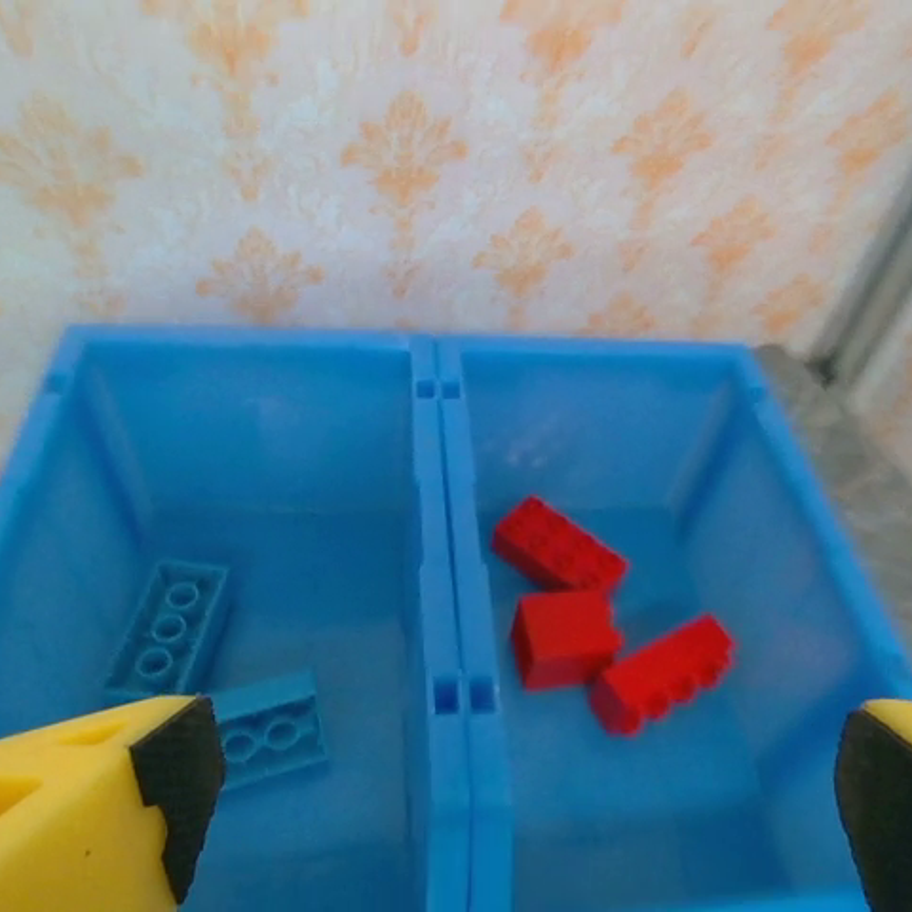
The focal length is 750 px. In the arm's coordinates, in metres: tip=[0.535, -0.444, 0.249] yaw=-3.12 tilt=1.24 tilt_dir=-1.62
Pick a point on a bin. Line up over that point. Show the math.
Bin: at (439, 574)
Spot straight below the gripper: below the image
Error right in the image ~ -0.009 m
Error up in the image ~ 0.107 m
Image right, in the arm's axes = (cos(yaw), sin(yaw)) = (cos(-3.12), sin(-3.12)) = (-1.000, -0.022)
Image up, in the arm's axes = (-sin(yaw), cos(yaw)) = (0.022, -1.000)
Move = error right * image right + error up * image up = -0.009 * (-1.000, -0.022) + 0.107 * (0.022, -1.000) = (0.011, -0.107) m
New position = tip + move = (0.535, -0.444) + (0.011, -0.107) = (0.546, -0.551) m
Distance to move = sqrt(0.011**2 + (-0.107)**2) = 0.108 m
Already lined up (within 0.02 m)? 0.108 >= 0.02, so no
